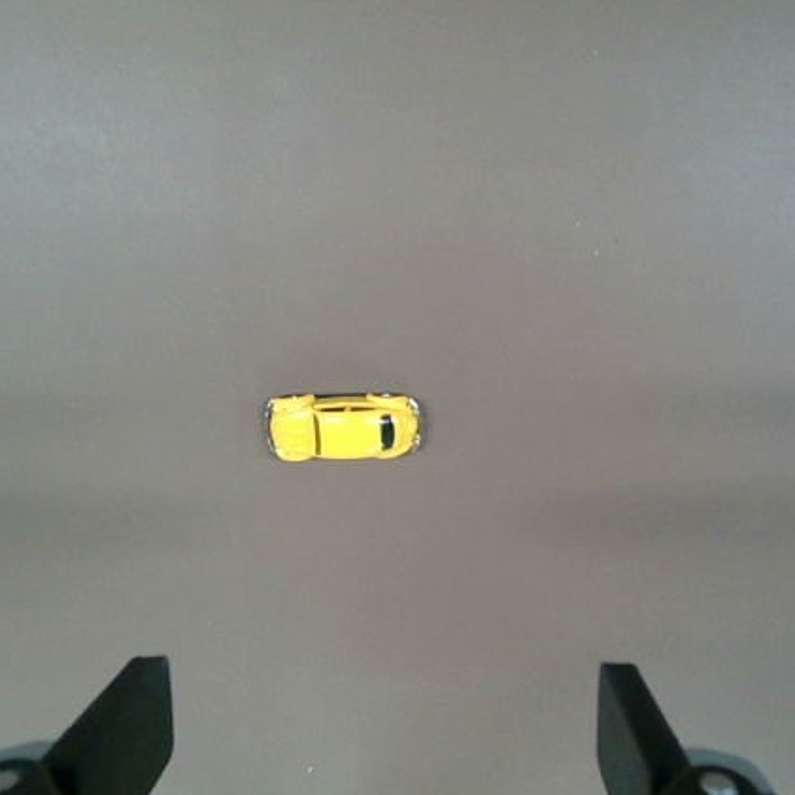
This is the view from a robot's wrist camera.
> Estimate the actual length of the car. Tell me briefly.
Best guess, 11.0 centimetres.
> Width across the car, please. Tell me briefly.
About 4.4 centimetres.
